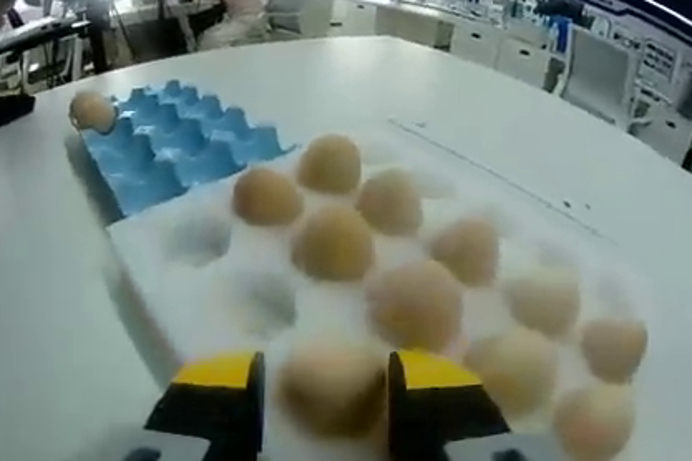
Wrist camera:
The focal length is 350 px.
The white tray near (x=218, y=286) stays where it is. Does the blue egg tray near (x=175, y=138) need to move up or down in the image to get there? down
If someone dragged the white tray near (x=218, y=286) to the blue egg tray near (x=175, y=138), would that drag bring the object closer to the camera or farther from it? farther
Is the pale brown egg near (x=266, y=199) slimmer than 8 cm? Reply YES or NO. YES
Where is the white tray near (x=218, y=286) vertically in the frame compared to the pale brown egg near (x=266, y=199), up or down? down
